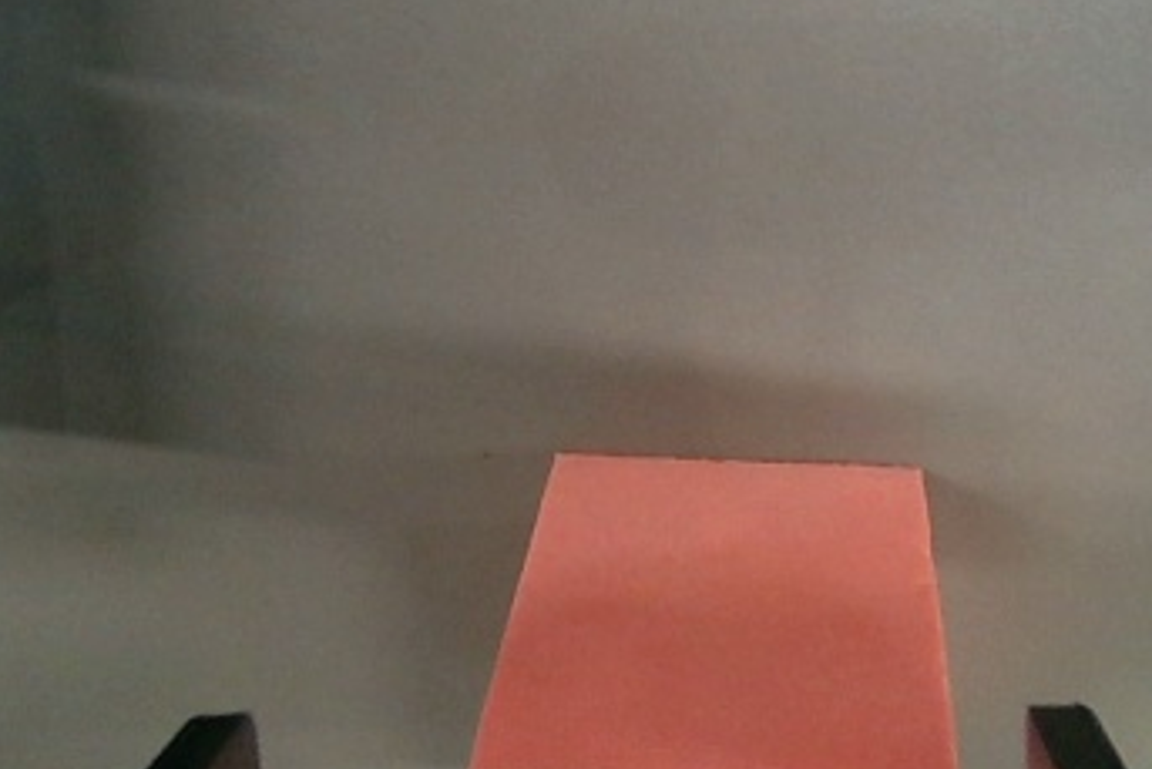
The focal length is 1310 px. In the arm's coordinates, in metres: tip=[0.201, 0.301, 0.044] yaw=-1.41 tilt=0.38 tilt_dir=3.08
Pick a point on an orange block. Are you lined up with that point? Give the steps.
Orange block: pixel (720, 737)
Where the gripper would land: (647, 727)
Error right in the picture ≈ 0.010 m
Error up in the picture ≈ 0.005 m
Picture right, in the arm's axes = (cos(yaw), sin(yaw)) = (cos(-1.41), sin(-1.41)) = (0.160, -0.987)
Picture up, in the arm's axes = (-sin(yaw), cos(yaw)) = (0.987, 0.160)
Move = error right · picture right + error up · picture up = 0.010 · (0.160, -0.987) + 0.005 · (0.987, 0.160) = (0.007, -0.009) m
Goal = tip + move = (0.201, 0.301) + (0.007, -0.009) = (0.208, 0.292) m
Length of the move = √(0.007² + (-0.009)²) = 0.011 m
Lined up (within 0.02 m)? 0.011 < 0.02, so yes
